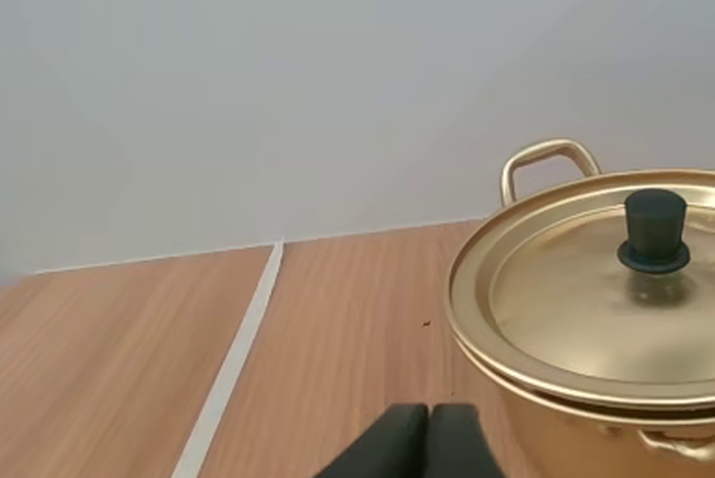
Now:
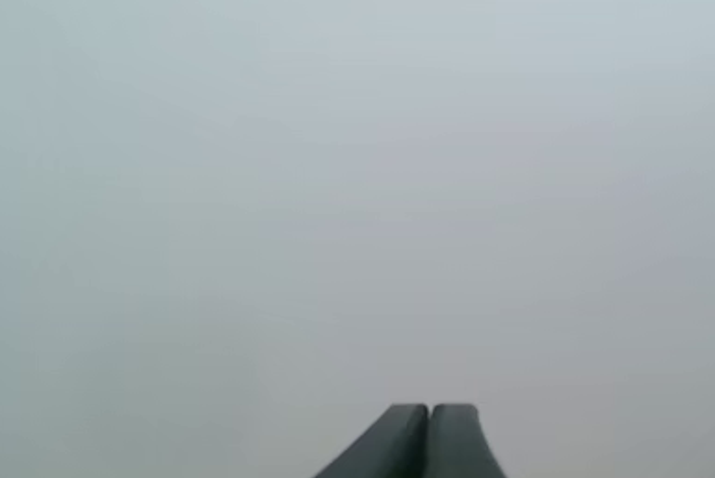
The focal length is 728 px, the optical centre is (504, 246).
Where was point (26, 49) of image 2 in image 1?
out of view
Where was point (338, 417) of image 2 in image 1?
[288, 128]
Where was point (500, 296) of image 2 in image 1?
out of view
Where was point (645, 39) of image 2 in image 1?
out of view
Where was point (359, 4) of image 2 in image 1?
out of view
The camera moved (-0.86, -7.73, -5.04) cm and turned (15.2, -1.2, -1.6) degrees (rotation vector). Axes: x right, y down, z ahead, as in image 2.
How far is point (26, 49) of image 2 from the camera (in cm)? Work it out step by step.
Same point in image 1: out of view, so can't triangulate
Depth by eye ≈ 45.5 cm
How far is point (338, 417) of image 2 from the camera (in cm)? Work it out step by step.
Same point in image 1: (288, 128)
Lens distortion: small
With the camera's turn undone = (288, 128) rotated by (-15.2, 1.2, 1.6) degrees = (307, 317)
Disparity in y = 317 - 417 = -100 px
Pixels from centre = 317 - 246 = 71 px
Depth = (focal length × move down - pixels from centre × move ahead) / disparity = (728 × (-7.73) - 71 × (-5.04)) / (-100) = (-5627.44 - (-357.84)) / (-100) = -5269.6 / (-100) = 52.7 cm
